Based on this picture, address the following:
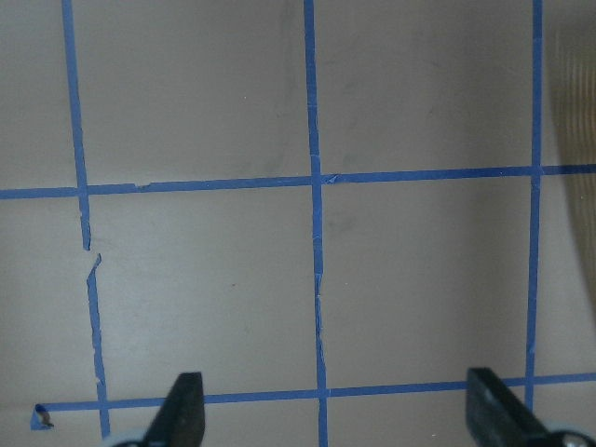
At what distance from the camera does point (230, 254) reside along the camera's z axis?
464 millimetres

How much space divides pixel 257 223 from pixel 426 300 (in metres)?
0.205

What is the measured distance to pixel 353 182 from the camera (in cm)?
46.0

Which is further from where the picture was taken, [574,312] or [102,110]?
[574,312]

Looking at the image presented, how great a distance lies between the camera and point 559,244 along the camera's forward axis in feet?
1.561

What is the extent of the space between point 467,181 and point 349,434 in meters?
0.316

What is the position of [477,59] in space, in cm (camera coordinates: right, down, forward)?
(18.1, -16.9, 44.8)

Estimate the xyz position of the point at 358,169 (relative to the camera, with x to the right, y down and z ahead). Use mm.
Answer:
(59, -55, 458)

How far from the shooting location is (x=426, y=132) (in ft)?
1.496

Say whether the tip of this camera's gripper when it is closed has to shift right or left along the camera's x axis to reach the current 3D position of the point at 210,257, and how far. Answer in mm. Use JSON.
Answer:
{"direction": "left", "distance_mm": 111}

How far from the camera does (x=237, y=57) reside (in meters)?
0.440

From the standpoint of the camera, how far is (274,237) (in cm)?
46.4

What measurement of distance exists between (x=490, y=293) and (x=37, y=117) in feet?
1.698

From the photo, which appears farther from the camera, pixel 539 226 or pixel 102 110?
pixel 539 226

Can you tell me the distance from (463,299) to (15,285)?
488 millimetres

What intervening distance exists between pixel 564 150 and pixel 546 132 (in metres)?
0.029

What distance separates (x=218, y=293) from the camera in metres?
0.469

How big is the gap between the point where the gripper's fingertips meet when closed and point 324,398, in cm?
35.8

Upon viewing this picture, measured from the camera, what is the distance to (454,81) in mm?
450

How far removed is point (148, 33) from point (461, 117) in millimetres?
334

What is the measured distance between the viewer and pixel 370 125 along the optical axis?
1.486ft

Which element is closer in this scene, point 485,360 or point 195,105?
point 195,105

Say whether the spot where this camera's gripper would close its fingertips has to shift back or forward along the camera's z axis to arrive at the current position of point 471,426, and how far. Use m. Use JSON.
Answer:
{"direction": "back", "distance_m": 0.018}

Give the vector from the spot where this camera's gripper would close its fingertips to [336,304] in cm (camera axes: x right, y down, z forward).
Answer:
(2.6, 3.3, 31.6)

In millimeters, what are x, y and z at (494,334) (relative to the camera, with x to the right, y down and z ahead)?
(215, 129, 486)
